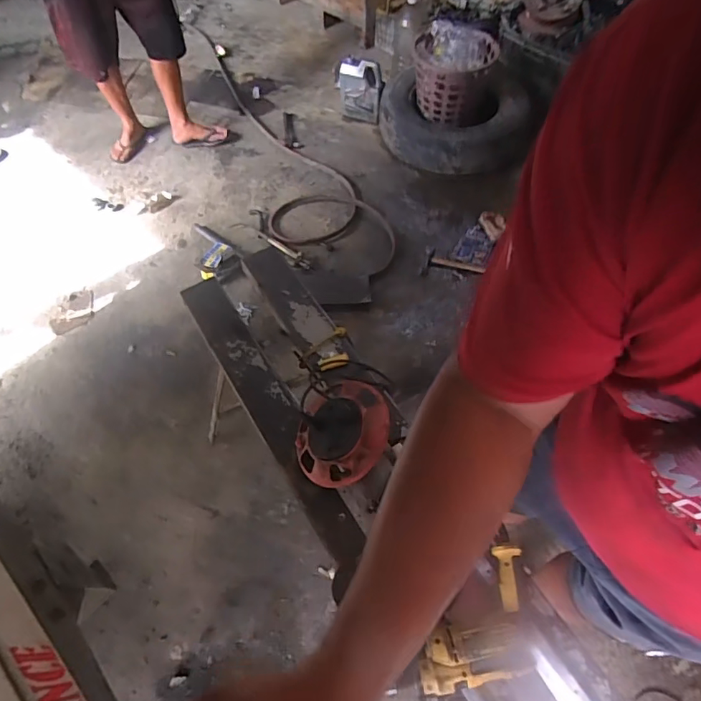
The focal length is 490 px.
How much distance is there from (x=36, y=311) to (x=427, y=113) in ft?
5.76

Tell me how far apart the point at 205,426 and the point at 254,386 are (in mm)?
553

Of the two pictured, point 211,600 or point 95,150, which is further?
point 95,150

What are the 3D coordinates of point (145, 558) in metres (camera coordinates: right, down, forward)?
(-0.549, 0.557, 1.309)

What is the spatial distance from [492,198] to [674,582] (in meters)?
2.03

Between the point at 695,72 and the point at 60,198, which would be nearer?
the point at 695,72

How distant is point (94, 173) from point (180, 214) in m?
0.47

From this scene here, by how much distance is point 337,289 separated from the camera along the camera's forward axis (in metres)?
1.76

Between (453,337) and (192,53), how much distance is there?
1.98 metres

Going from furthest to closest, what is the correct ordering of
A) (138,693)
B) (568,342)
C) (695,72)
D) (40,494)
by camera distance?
(40,494) → (138,693) → (568,342) → (695,72)

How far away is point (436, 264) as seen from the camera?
1907mm

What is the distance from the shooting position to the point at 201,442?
4.881ft

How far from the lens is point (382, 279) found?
1810mm

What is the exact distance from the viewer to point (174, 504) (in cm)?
139.1

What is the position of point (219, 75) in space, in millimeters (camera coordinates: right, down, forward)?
(-637, -1338, 2383)

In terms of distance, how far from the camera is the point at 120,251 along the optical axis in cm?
189.6

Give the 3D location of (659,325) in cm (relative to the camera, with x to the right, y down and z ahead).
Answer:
(15.1, -1.2, 23.9)

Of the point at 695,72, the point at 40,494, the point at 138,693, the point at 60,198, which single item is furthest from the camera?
the point at 60,198

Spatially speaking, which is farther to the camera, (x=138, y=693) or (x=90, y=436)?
(x=90, y=436)

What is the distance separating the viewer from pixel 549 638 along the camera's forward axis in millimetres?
778

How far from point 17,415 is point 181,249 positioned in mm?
789

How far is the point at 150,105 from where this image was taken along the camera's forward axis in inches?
89.91

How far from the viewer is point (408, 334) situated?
5.526ft
